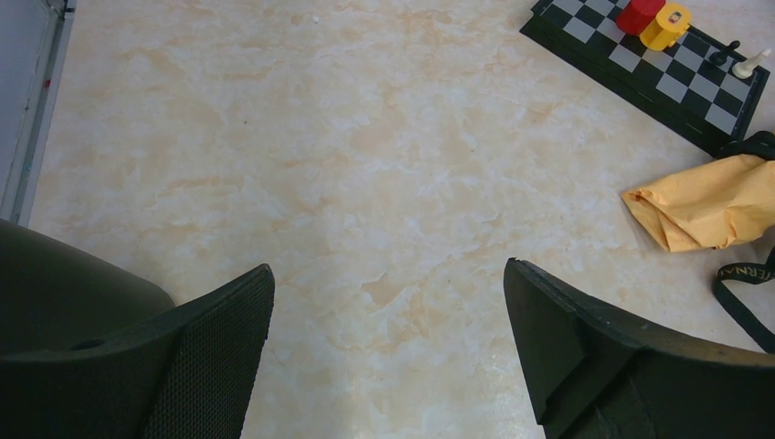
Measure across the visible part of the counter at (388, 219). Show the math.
Actual size ≈ 63.5 cm
Edges: (31, 219), (633, 219)
Apparent size = 633 - 31 = 602 px
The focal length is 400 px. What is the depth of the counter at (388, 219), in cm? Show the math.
Distance from the camera = focal length * actual size / apparent size = 400 * 63.5 / 602 = 42.2 cm
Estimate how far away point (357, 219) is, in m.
0.415
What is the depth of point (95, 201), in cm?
38.4
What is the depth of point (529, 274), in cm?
12.9
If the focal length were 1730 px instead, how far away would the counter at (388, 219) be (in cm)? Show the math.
Distance from the camera = focal length * actual size / apparent size = 1730 * 63.5 / 602 = 182.5 cm
